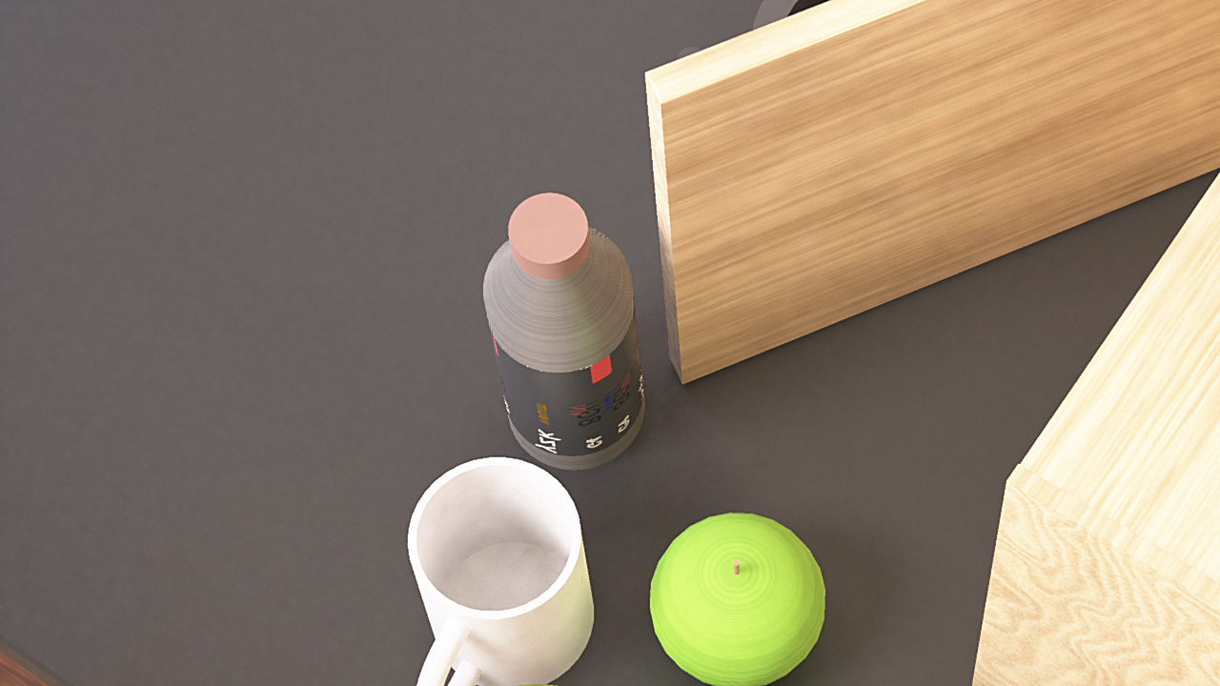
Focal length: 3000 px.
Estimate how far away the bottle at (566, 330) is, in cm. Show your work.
Real span ≈ 5.7 cm
Endpoints: (493, 345), (635, 317)
Span in pixels = √((635 - 493)² + (345 - 317)²) = 145 px
Depth = focal length · real span / span in pixels = 3000 · 5.7 / 145 = 117.9 cm
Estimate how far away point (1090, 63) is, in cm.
116.7
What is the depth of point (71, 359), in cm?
129.8
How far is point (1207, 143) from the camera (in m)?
1.277
